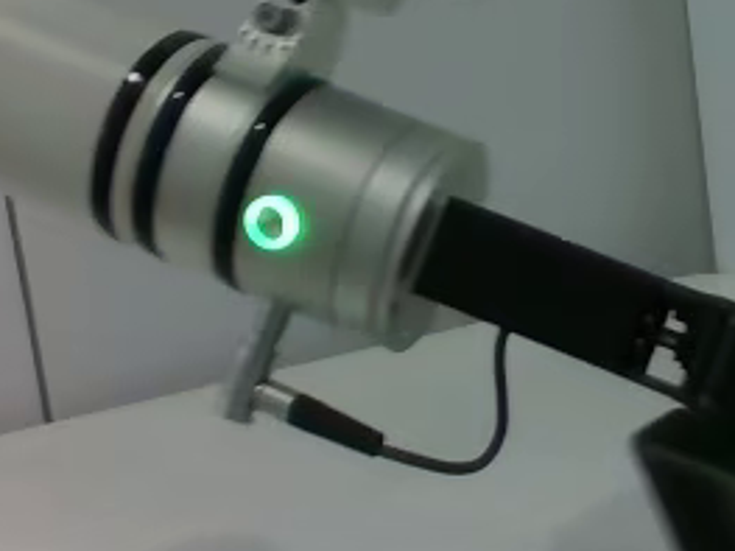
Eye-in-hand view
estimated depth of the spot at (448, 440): 0.74 m
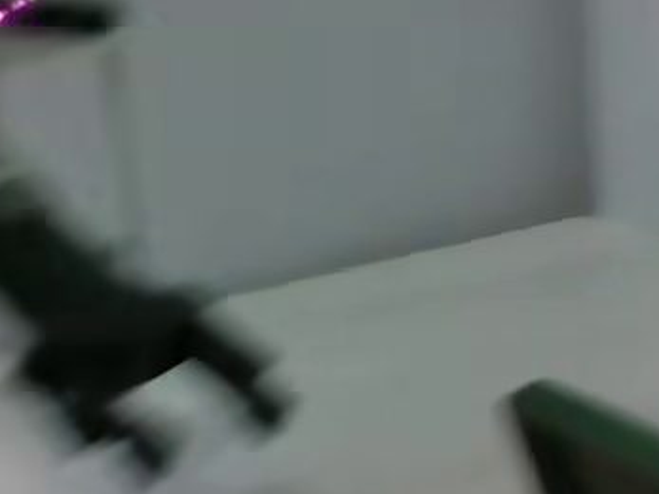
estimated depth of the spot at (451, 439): 0.59 m
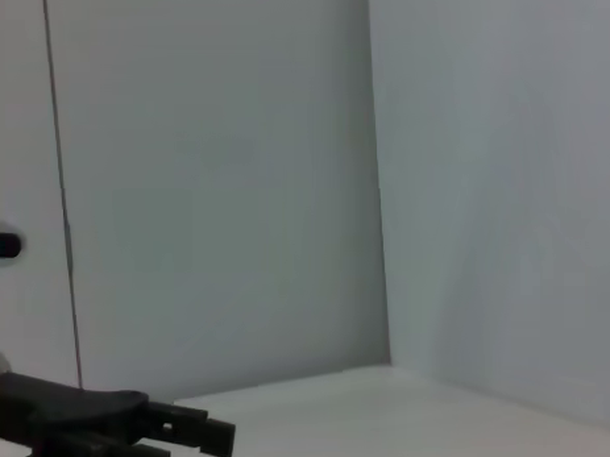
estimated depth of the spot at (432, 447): 0.68 m
